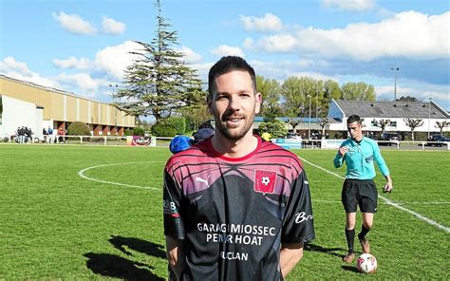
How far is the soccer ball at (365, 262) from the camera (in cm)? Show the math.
Edge pixels: (356, 263), (377, 263)
True size ≈ 29.8 cm
Size in the image = 377 - 356 = 21 px
Focal length ≈ 470 px
Depth = focal length * true size / size in the image = 470 * 29.8 / 21 = 667.0 cm
